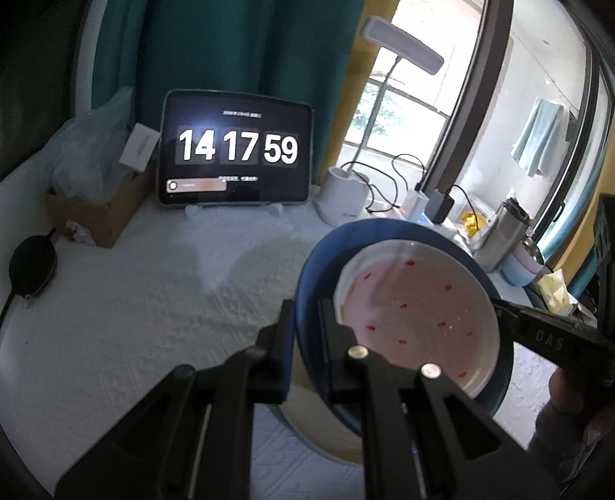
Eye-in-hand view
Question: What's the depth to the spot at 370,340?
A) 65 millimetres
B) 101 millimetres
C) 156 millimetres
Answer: C)

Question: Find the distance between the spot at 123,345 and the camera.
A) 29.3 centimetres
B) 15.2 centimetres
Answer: B)

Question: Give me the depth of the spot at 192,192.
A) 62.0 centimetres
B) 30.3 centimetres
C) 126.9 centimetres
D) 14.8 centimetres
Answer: B)

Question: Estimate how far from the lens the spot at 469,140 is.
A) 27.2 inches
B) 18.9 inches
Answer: B)

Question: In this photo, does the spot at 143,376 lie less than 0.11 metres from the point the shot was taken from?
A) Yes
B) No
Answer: B)

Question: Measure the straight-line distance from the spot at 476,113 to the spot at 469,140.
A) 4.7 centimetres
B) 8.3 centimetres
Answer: B)

